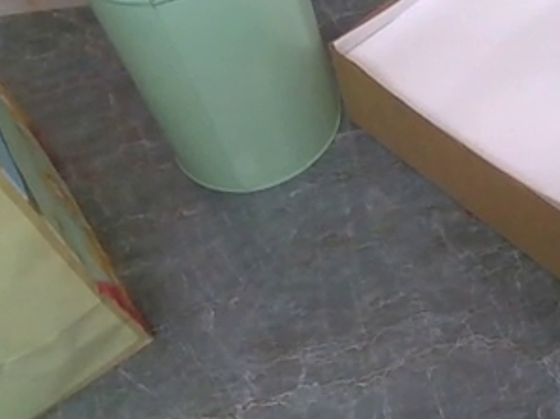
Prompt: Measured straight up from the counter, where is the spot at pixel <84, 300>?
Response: 6.0 cm

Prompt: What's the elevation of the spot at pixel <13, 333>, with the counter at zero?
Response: 6.7 cm

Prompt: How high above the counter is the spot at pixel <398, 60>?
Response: 5.2 cm

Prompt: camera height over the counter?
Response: 31.8 cm

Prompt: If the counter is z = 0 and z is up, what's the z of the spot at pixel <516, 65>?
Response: 4.9 cm

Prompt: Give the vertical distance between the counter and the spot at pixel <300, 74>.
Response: 5.9 cm

